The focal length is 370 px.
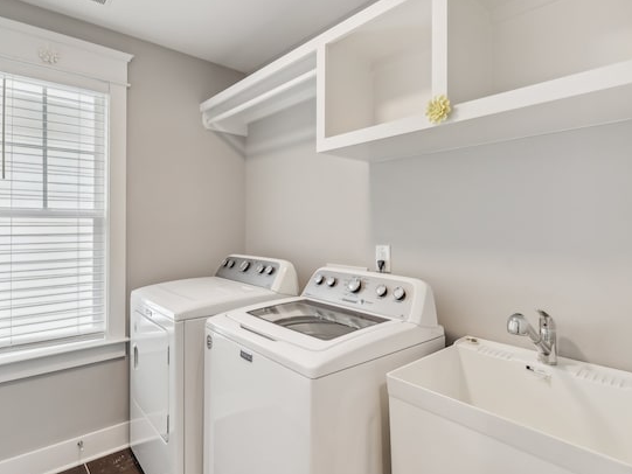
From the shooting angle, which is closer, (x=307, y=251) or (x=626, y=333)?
(x=626, y=333)

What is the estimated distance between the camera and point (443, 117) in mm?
1162

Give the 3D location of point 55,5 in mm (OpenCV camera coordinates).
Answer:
(-1364, -1214, 1889)

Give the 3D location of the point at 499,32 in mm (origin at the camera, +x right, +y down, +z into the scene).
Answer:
(697, -781, 1406)

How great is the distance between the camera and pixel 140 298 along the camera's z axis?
195 centimetres

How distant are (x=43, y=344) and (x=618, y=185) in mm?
2664

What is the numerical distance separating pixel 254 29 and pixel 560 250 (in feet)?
6.34

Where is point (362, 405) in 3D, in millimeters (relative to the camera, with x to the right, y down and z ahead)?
(150, 546, 1189)

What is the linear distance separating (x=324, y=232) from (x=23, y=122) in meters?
1.69

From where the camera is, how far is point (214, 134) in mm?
2593

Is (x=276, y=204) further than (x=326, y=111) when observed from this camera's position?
Yes

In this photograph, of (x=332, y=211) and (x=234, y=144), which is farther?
(x=234, y=144)

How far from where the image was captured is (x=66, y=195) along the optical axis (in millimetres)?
2006

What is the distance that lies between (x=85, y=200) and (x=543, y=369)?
7.66 feet

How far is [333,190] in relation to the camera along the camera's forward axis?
2.10 m

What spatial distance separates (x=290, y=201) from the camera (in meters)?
2.38

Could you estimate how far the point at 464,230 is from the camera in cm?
155

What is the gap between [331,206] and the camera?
2117 mm

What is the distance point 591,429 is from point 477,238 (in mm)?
712

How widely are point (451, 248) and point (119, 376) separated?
2049 mm

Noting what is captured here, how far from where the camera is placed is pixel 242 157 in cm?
276

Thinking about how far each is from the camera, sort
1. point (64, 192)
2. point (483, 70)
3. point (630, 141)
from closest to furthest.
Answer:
point (630, 141) < point (483, 70) < point (64, 192)

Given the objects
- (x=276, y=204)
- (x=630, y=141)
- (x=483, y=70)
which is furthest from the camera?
(x=276, y=204)
